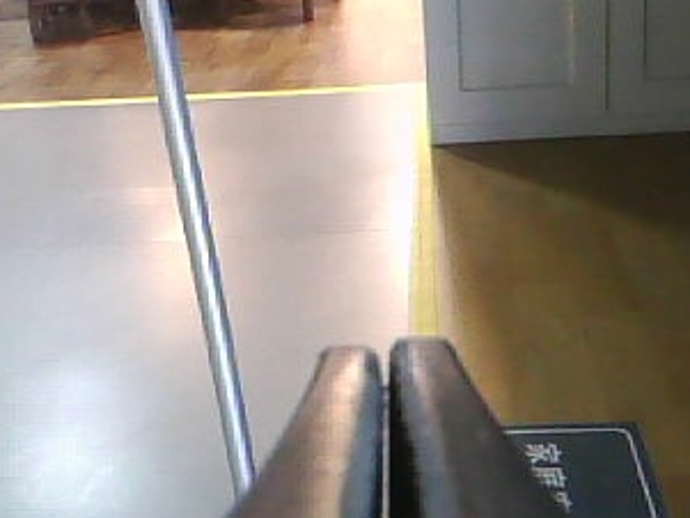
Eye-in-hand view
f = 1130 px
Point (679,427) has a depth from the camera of 69.2 inches.
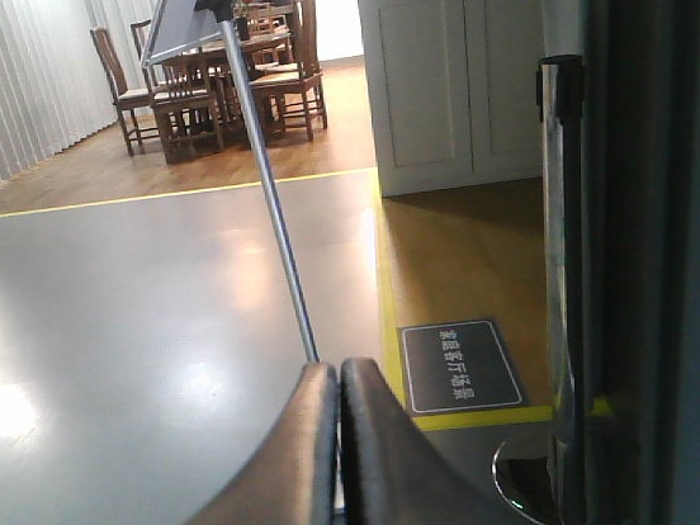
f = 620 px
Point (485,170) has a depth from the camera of 121.6 inches.
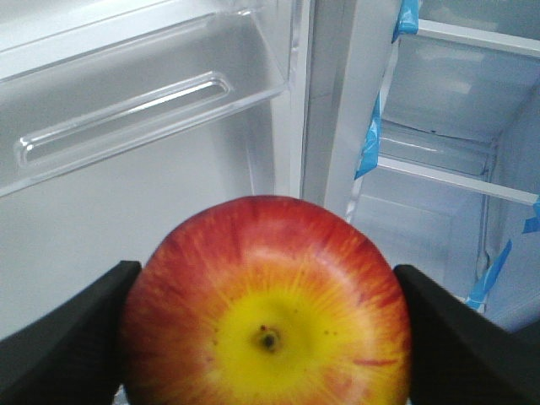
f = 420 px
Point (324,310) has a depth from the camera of 3.6 inches.
